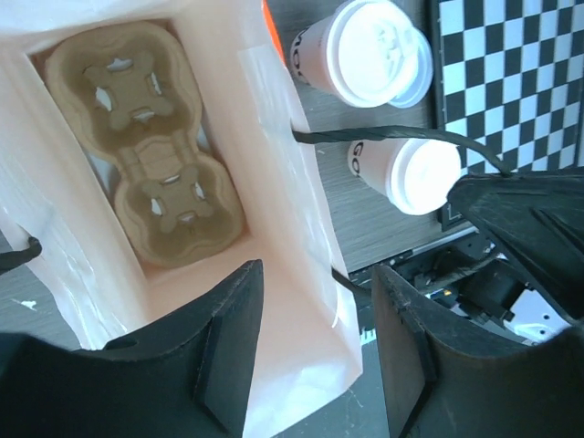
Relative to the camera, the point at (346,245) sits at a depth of 53.1 cm.
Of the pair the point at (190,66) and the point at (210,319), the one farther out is the point at (190,66).
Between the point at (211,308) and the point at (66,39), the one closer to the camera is the point at (211,308).
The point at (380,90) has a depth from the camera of 34.3 cm.
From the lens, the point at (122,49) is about 36.0 cm away.
